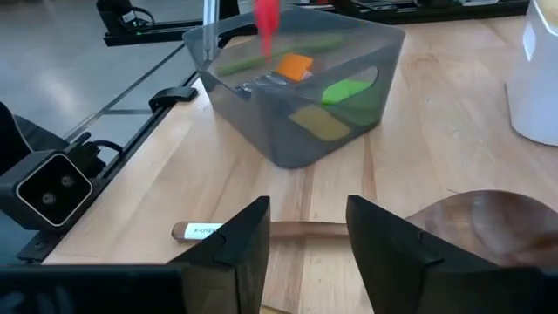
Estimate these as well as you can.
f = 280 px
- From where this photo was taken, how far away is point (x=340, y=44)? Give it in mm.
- 277 millimetres.
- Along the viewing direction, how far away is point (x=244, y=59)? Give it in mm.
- It's roughly 345 millimetres from the lens.
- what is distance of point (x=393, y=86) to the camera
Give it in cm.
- 32.2 centimetres from the camera.
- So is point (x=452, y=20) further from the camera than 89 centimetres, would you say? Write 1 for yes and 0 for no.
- 0
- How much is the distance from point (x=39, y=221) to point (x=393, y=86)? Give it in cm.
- That's roughly 34.9 centimetres.
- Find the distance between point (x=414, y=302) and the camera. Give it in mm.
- 62 millimetres, roughly.
